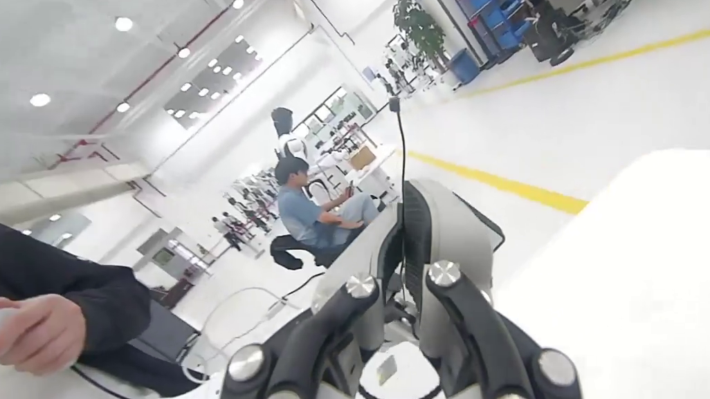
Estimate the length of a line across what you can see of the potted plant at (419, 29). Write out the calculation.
True size ≈ 121.4 cm
Opposite edges: (395, 5), (444, 54)
Size in pixels = √((444 − 395)² + (54 − 5)²) = 69 px
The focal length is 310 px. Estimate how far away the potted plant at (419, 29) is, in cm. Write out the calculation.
Depth = focal length × true size / size in pixels = 310 × 121.4 / 69 = 545.4 cm
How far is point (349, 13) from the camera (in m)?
6.643
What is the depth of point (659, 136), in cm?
163.2
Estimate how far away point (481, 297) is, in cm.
8.1
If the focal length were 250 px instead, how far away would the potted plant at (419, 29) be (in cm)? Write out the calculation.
Depth = focal length × true size / size in pixels = 250 × 121.4 / 69 = 439.9 cm
